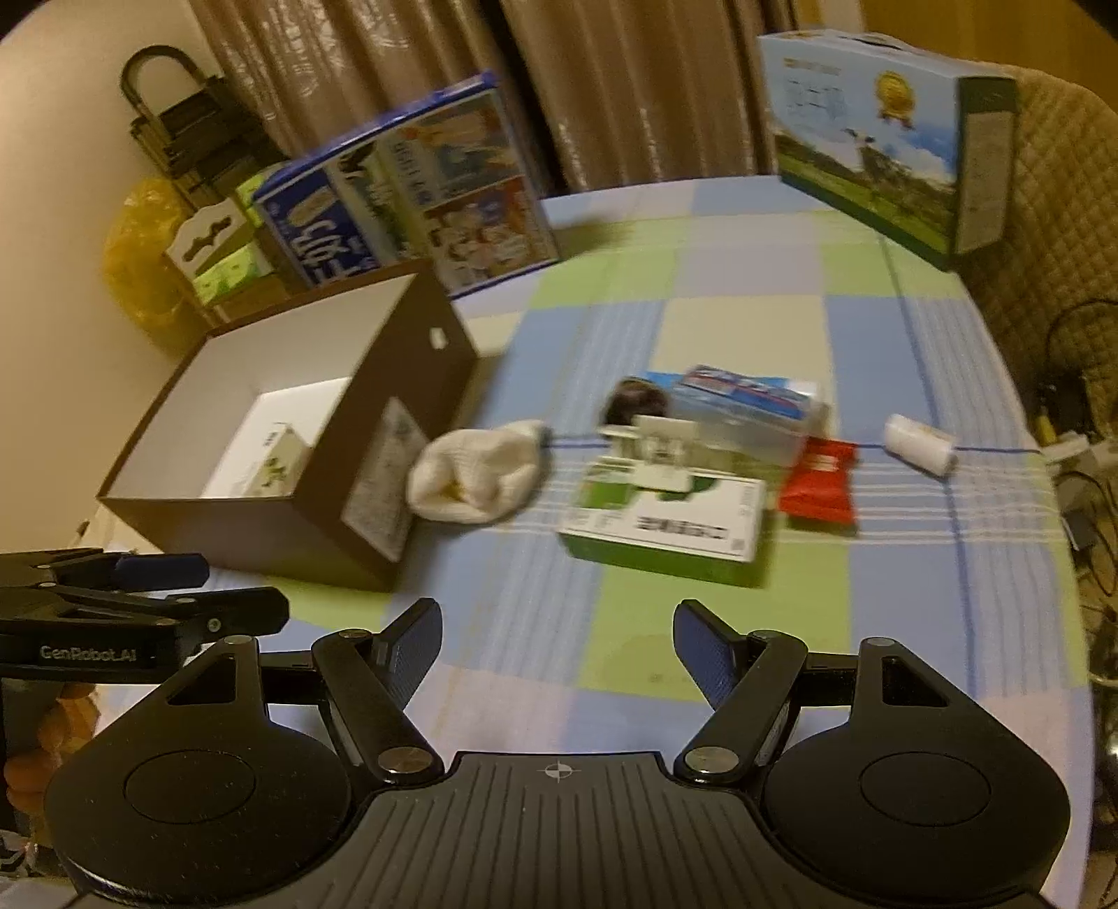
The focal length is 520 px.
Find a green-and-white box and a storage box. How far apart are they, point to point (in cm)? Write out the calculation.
Green-and-white box: at (704, 531), depth ≈ 28.0 cm
Storage box: at (894, 133), depth ≈ 33.0 cm
Offset in the image plane ≈ 42.2 cm
Depth offset = 33.0 - 28.0 = 5.0 cm
Distance = √(offset in the image plane² + depth offset²) = √(42.2² + 5.0²) = 42.5 cm
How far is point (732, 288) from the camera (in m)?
0.45
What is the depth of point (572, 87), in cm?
120.6
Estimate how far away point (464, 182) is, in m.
0.46
